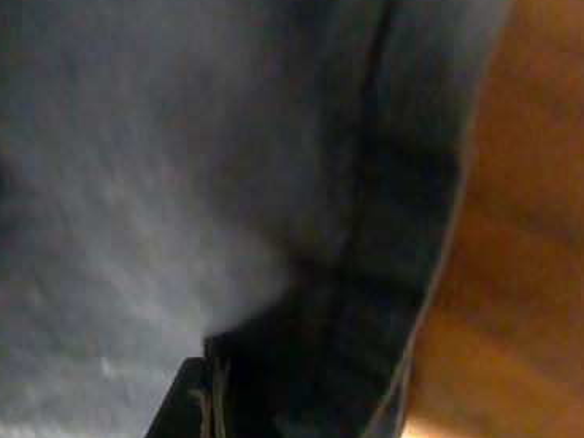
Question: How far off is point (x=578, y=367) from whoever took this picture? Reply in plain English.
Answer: Looks like 8.5 cm.

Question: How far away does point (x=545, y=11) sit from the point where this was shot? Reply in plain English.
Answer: About 7.7 cm from the camera.

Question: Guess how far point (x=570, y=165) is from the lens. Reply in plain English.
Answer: Point (x=570, y=165) sits about 8.0 cm away.

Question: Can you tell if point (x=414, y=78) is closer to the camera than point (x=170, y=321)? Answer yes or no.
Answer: yes

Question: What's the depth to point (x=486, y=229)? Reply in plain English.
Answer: It's 8.5 cm away.

